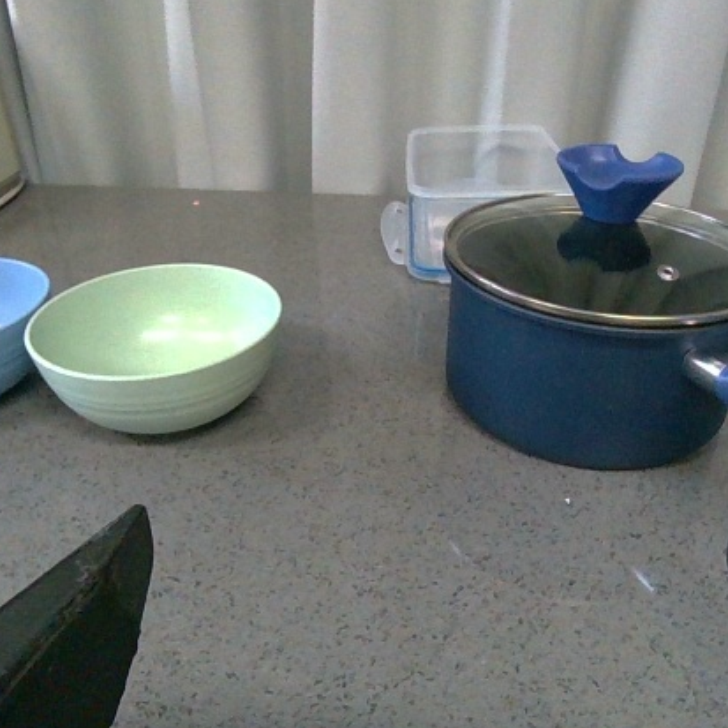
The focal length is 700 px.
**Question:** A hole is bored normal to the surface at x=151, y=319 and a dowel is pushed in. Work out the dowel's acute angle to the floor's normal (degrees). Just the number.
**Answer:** 61

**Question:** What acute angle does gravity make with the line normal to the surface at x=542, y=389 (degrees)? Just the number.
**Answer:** 86

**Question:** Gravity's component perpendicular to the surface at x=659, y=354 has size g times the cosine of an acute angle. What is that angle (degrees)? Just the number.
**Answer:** 89

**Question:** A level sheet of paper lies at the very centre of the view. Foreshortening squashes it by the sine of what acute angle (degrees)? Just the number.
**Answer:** 31

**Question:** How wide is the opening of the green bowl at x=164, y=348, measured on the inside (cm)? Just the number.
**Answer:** 12.8

